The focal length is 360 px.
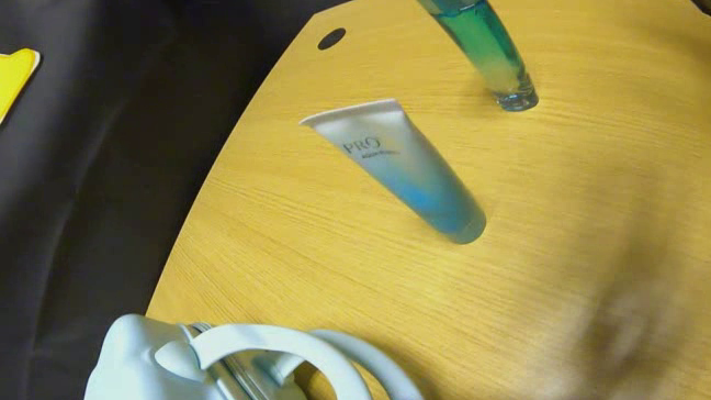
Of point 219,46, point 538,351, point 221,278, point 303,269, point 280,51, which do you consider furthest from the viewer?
point 280,51

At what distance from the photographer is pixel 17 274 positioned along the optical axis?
31.1 centimetres

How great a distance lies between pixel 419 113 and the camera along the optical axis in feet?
1.077

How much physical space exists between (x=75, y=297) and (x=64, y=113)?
313mm

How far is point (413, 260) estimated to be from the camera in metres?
0.256

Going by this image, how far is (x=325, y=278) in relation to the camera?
299 mm

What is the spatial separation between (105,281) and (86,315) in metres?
0.075

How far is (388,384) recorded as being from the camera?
141mm

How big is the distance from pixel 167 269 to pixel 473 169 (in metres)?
0.465

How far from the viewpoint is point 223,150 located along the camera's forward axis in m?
0.526

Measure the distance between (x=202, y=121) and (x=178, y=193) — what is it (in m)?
0.135

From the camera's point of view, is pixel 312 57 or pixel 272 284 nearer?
pixel 272 284

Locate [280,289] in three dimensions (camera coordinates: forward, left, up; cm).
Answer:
(32.6, 7.4, -9.9)

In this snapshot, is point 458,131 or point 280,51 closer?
point 458,131

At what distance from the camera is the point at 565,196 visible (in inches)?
8.29

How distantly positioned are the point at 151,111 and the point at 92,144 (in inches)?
4.03

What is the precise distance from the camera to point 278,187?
1.343 feet

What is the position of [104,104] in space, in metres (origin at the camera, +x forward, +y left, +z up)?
(0.383, 0.339, 0.176)

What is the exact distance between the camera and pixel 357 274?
0.923 feet

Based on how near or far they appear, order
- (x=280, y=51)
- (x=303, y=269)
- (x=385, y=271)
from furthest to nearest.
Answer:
(x=280, y=51)
(x=303, y=269)
(x=385, y=271)

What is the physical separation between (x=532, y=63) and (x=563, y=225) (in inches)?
7.27

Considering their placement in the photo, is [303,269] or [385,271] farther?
[303,269]

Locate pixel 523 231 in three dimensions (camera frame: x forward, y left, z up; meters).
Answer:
(0.218, -0.115, -0.019)
